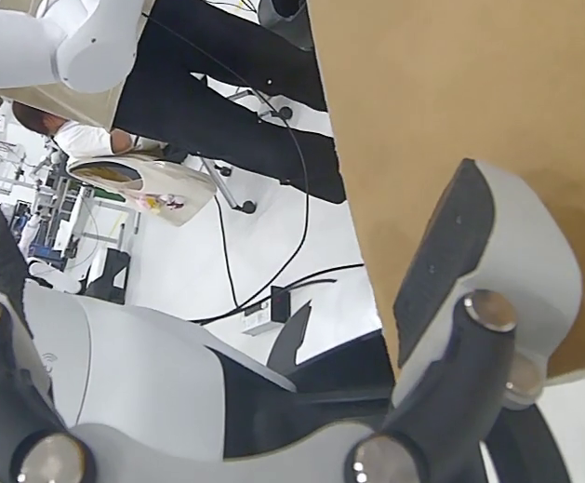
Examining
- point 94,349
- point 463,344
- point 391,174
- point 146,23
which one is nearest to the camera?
point 463,344

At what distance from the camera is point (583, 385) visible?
25.5 centimetres

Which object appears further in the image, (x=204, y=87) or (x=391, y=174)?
(x=204, y=87)

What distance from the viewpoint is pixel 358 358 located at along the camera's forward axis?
64.5 centimetres

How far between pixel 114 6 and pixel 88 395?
37.5 cm

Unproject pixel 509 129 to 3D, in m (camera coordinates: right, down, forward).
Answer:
(0.058, -0.029, 0.123)

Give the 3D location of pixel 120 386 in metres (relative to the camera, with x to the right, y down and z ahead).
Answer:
(-0.156, 0.132, 0.426)

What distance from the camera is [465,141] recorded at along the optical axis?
13.6 cm

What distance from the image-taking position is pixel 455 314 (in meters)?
0.078

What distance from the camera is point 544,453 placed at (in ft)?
0.273

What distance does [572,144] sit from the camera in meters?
0.107

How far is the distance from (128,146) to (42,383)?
1.449 meters

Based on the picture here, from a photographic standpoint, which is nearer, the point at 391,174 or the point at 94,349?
the point at 391,174

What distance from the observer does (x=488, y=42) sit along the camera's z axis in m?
0.132

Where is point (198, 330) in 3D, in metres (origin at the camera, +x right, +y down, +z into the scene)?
(-0.114, 0.110, 0.563)

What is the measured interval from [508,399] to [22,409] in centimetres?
7.6

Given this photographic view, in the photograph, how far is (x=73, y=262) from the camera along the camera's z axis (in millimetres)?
2871

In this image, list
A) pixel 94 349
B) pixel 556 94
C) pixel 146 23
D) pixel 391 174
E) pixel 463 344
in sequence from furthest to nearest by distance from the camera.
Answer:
pixel 146 23
pixel 94 349
pixel 391 174
pixel 556 94
pixel 463 344

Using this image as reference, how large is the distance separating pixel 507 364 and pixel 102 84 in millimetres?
539

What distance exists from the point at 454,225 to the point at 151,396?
0.418 meters

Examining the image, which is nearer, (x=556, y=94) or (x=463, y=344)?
(x=463, y=344)

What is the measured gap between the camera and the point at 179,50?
2.891ft

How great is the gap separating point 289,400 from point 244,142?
0.537m
